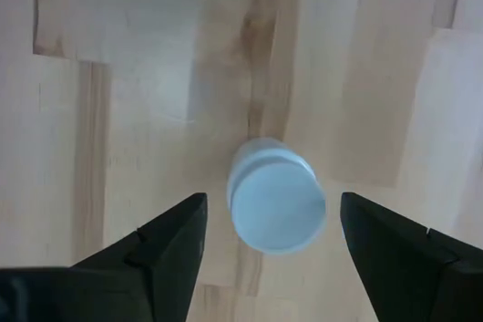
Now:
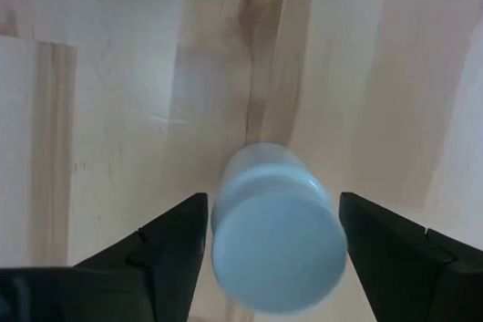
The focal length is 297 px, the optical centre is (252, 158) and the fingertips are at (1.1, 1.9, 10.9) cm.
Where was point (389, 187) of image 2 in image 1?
[365, 171]
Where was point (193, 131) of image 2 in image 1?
[205, 130]
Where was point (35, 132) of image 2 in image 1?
[77, 134]
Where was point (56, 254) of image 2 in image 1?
[93, 242]
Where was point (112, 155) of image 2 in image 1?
[140, 151]
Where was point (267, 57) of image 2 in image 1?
[263, 68]
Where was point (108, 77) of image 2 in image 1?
[136, 87]
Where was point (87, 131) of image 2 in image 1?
[120, 132]
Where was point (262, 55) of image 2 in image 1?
[260, 66]
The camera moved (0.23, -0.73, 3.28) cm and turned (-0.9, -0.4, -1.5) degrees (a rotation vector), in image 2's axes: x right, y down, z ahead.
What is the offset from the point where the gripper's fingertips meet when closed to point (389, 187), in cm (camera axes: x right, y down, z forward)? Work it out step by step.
In image 1: (365, 171)
Lens distortion: small
Corrected for the turn = (365, 171) rotated by (0.9, 0.4, 1.5) degrees = (367, 169)
Parallax in x = 367 - 389 = -22 px
Pixels from centre = 367 - 252 = 115 px
Depth = (focal length · move right - pixels from centre · move ahead) / parallax = (297 · 0.23 - 115 · 3.28) / (-22) = (68.31 - 377.2) / (-22) = -308.89 / (-22) = 14.0 cm
Right of the camera = (x - centre x) · depth / focal length = (389 - 252) · 14.0 / 297 = 6.5 cm
Down from the camera = (y - centre y) · depth / focal length = (187 - 158) · 14.0 / 297 = 1.4 cm
From the fingertips = (right, down, depth) - fingertips = (6.5, 1.4, 14.0) - (1.1, 1.9, 10.9) = (5.4, -0.5, 3.1) cm
Between the fingers? no
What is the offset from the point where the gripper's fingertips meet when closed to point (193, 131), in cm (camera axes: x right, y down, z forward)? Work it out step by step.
In image 1: (205, 130)
Lens distortion: small
Corrected for the turn = (205, 130) rotated by (0.9, 0.4, 1.5) degrees = (208, 124)
Parallax in x = 208 - 193 = 15 px
Pixels from centre = 208 - 252 = -44 px
Depth = (focal length · move right - pixels from centre · move ahead) / parallax = (297 · 0.23 - (-44) · 3.28) / 15 = (68.31 - (-144.32)) / 15 = 212.63 / 15 = 14.2 cm
Right of the camera = (x - centre x) · depth / focal length = (193 - 252) · 14.2 / 297 = -2.8 cm
Down from the camera = (y - centre y) · depth / focal length = (131 - 158) · 14.2 / 297 = -1.3 cm
From the fingertips = (right, down, depth) - fingertips = (-2.8, -1.3, 14.2) - (1.1, 1.9, 10.9) = (-3.9, -3.2, 3.3) cm
Between the fingers? no
